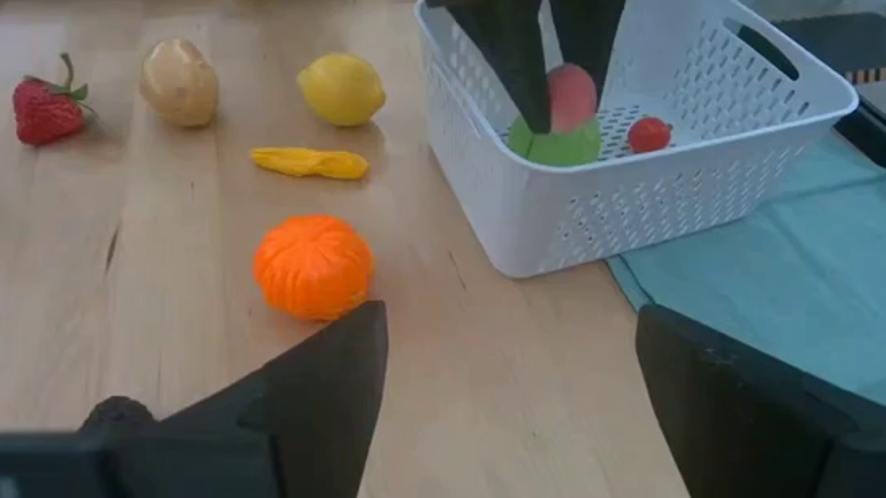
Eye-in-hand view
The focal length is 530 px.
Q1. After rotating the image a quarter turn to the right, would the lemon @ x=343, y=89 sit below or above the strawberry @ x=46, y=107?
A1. below

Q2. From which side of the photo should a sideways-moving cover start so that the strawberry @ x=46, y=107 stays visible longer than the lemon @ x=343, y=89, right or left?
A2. right

